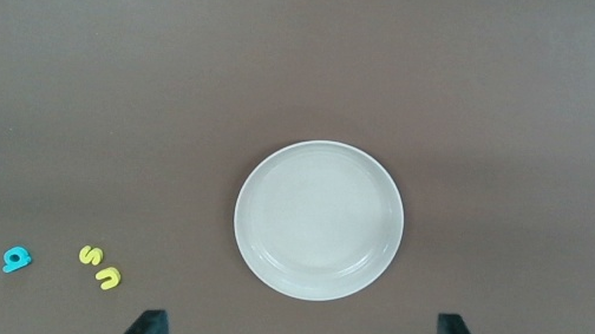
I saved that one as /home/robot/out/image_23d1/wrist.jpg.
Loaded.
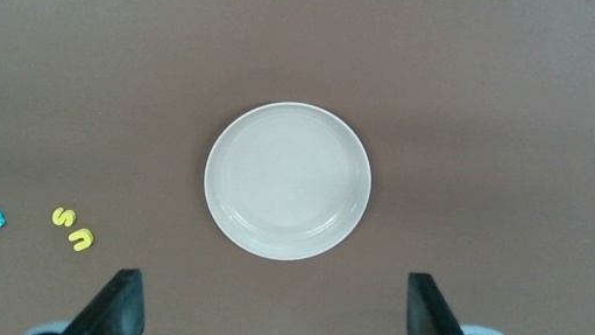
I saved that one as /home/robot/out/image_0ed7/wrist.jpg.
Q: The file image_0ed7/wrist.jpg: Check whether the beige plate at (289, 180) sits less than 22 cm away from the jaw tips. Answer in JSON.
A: {"value": false}
